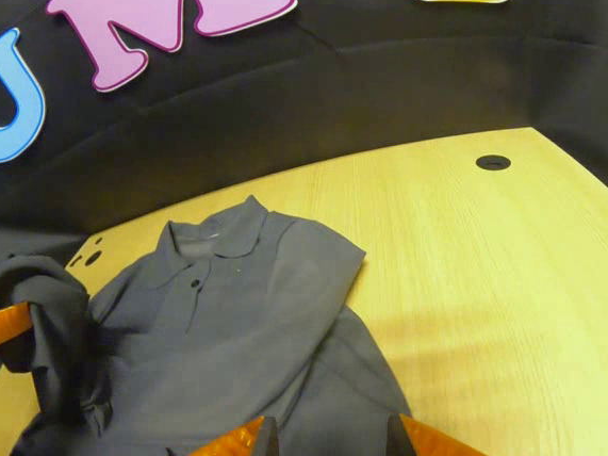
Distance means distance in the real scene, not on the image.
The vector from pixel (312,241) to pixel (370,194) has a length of 0.16m.
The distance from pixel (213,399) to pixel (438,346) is 0.18m.
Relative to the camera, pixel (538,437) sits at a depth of 0.14m.
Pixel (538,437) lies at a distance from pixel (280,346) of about 0.21m.
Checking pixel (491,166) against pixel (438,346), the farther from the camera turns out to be pixel (491,166).
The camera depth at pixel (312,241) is 0.36m.
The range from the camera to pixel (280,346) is 0.25m.
